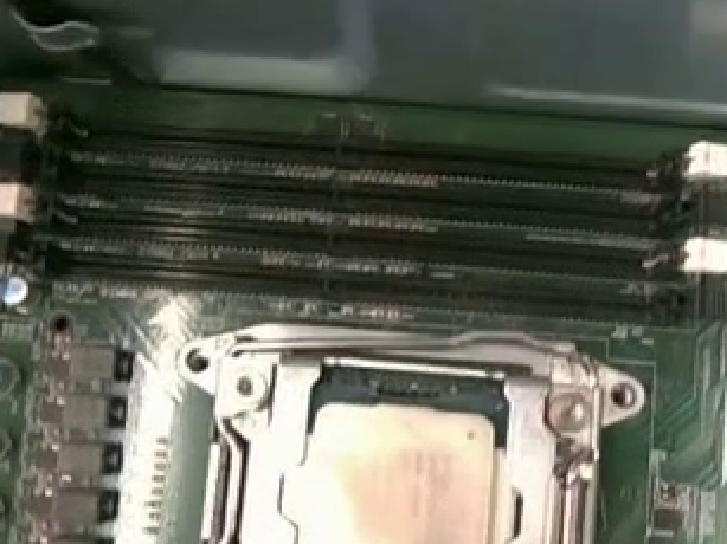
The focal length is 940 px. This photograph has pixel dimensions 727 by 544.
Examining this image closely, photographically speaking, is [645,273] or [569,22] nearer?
[569,22]

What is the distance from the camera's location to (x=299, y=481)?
19.7 cm

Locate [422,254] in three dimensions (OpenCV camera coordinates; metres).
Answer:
(0.013, -0.004, 0.210)

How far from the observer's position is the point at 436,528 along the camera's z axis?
192mm

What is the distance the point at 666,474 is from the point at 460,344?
5.3 centimetres

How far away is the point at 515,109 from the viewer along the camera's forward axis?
0.215 metres

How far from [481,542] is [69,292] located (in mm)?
107

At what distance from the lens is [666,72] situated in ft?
0.638

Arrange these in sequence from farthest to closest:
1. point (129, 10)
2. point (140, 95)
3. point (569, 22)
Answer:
point (140, 95) > point (129, 10) > point (569, 22)

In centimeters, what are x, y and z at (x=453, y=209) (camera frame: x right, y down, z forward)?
(2.0, -1.4, 21.2)

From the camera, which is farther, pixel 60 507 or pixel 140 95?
pixel 140 95

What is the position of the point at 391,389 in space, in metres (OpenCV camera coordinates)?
(0.006, 0.026, 0.205)

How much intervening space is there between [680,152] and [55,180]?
0.136 meters

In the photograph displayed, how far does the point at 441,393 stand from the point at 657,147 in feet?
0.242

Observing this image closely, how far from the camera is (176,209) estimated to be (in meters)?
0.216

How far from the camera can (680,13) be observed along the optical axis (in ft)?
0.555

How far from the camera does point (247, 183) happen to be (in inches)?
8.45

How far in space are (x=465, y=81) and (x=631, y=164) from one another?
4.1cm

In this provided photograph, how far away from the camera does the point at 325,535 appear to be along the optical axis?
0.636 ft

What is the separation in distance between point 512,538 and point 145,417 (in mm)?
84

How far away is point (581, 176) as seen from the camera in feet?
0.692

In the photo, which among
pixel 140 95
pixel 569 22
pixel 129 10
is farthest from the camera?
pixel 140 95

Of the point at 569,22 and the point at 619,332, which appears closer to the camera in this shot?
the point at 569,22
